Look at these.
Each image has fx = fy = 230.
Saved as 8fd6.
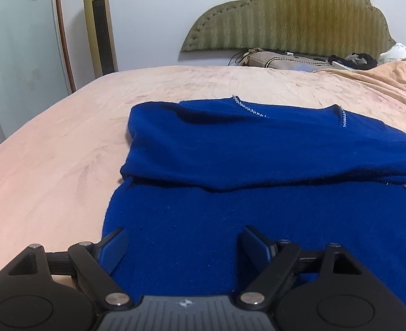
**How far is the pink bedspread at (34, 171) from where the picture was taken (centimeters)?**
22cm

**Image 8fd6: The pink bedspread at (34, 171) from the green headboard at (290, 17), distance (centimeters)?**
159cm

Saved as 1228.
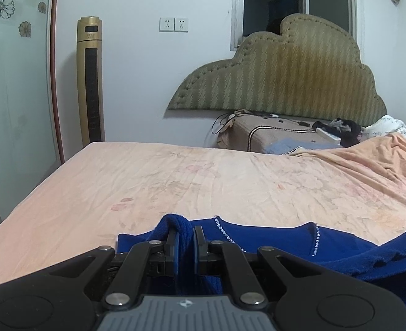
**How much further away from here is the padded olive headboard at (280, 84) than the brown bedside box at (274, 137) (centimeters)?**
39cm

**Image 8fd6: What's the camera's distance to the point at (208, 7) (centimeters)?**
117cm

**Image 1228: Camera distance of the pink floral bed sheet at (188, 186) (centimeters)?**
50cm

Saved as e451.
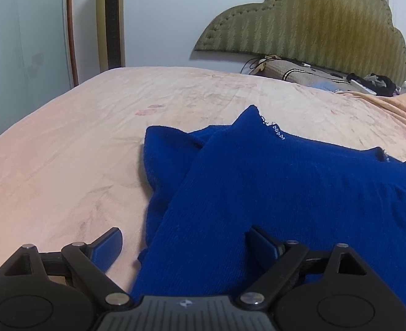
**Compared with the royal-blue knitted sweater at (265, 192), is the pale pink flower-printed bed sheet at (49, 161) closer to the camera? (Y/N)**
N

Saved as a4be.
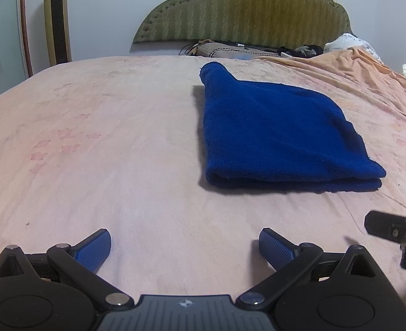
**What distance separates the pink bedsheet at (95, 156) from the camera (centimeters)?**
22cm

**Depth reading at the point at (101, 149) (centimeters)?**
23cm

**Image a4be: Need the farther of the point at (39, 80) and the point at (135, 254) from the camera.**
The point at (39, 80)

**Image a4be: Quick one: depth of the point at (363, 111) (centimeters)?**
42cm

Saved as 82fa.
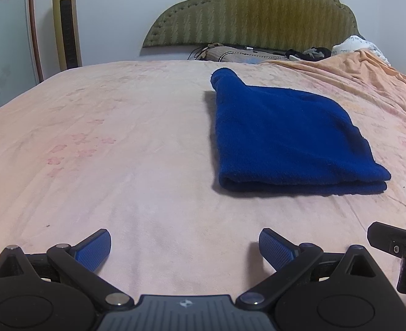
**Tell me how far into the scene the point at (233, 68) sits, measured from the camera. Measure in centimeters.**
63cm

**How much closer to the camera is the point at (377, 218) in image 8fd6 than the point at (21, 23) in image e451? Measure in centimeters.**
42cm

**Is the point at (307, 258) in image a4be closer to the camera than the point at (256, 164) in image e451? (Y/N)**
Y

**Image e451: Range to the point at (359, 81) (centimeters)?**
98cm

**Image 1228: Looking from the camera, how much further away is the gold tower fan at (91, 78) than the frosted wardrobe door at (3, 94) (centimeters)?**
33cm

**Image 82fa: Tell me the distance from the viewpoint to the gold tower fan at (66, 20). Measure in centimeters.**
88cm

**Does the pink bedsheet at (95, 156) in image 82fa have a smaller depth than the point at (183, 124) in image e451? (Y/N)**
Y

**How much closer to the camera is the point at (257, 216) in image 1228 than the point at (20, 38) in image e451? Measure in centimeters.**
18cm

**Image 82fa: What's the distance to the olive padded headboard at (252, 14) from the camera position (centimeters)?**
129cm

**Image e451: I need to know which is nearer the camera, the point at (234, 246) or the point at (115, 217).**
The point at (234, 246)

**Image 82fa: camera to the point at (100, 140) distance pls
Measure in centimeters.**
27cm

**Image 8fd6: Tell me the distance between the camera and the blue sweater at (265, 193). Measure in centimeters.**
18cm

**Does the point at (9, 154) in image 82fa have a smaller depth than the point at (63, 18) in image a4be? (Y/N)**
Y

